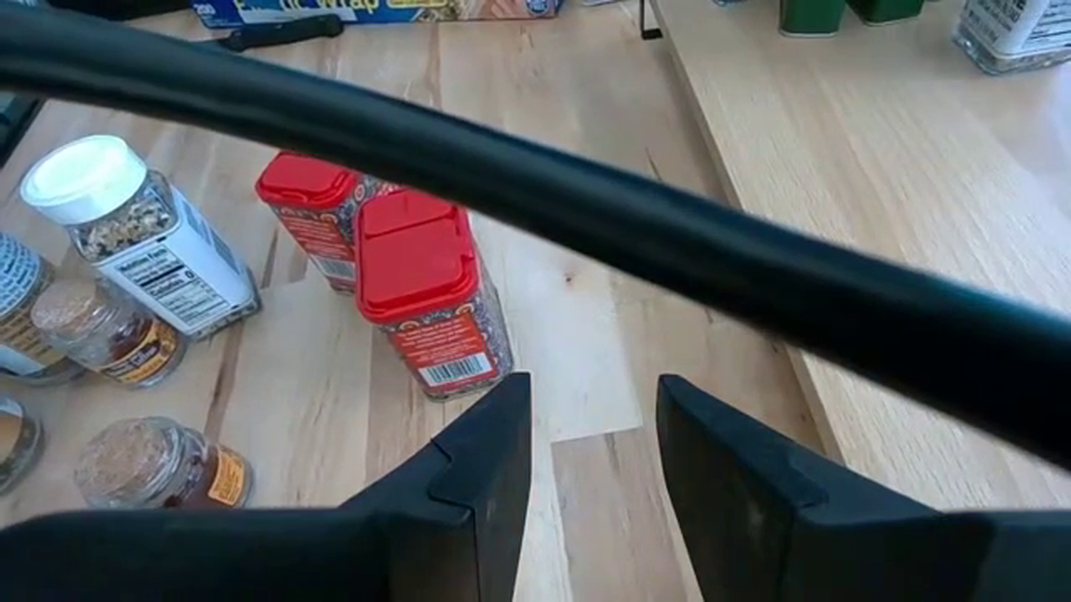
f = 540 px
Input: How much jaw opening does the tan-lidded seasoning jar at pixel (91,320) require? I need it in millimetres. Roughly is fine. Tell me briefly.
Output: About 41 mm, judging by the image.
Input: What's the range from the camera to the lid at pixel (87,176)? I need it in millimetres. Roughly is fine. Tell me briefly.
Output: About 229 mm from the camera.
Input: Out of the tan-lidded seasoning jar at pixel (91,320) and the tan-lidded spice jar at pixel (151,462), which is closer in? Tell me briefly.
Output: The tan-lidded spice jar, it seems.
